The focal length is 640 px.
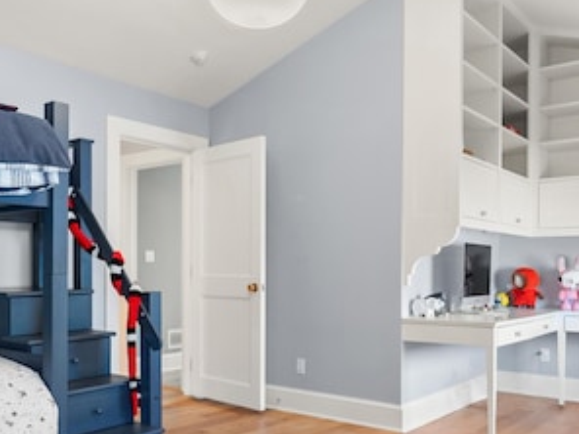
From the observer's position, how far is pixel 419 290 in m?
4.47

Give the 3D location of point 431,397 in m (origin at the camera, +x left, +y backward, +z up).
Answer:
(-0.96, -4.42, -1.25)

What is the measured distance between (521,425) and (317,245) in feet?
5.99

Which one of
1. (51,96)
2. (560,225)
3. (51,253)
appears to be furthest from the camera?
(560,225)

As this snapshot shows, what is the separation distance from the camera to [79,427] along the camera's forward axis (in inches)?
114

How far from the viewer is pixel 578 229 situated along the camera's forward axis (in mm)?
5097

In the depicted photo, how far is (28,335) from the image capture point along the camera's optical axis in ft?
9.84

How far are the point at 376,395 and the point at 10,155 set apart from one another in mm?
2806

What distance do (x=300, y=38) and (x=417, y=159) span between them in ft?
4.05

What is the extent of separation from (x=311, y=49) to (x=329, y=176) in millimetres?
910

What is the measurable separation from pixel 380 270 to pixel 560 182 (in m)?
1.82

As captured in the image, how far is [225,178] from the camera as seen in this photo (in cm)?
478

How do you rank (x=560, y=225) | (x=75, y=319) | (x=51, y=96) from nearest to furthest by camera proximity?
(x=75, y=319)
(x=51, y=96)
(x=560, y=225)

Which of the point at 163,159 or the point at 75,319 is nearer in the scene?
the point at 75,319

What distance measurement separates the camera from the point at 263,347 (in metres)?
4.44

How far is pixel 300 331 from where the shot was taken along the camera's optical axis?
4586 mm

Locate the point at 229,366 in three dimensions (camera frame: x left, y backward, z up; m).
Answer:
(0.45, -4.66, -1.11)

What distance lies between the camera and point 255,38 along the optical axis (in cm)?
448

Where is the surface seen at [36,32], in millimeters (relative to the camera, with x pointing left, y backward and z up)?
(1431, -3632, 1030)

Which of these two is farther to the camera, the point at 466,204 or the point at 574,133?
the point at 574,133

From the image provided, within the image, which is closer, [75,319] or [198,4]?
[75,319]

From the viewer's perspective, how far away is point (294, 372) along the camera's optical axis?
459cm

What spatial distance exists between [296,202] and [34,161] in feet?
8.16
